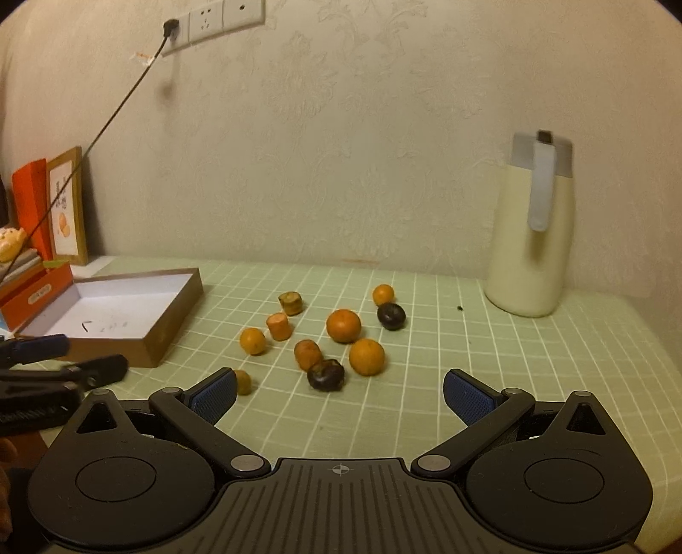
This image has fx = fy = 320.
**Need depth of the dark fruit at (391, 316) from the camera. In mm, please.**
420

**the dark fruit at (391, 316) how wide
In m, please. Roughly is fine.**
0.04

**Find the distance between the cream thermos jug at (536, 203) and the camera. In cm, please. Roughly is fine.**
32

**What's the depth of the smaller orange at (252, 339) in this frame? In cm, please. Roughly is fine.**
38

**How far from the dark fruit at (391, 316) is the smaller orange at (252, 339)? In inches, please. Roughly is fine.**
7

